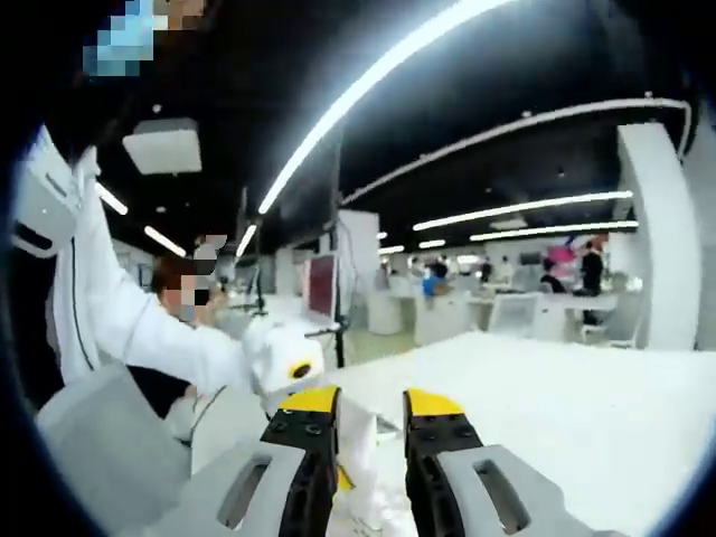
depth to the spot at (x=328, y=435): 0.07 metres
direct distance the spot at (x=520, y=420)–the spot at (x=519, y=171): 3.74 metres
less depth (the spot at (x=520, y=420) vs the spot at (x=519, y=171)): The spot at (x=520, y=420)
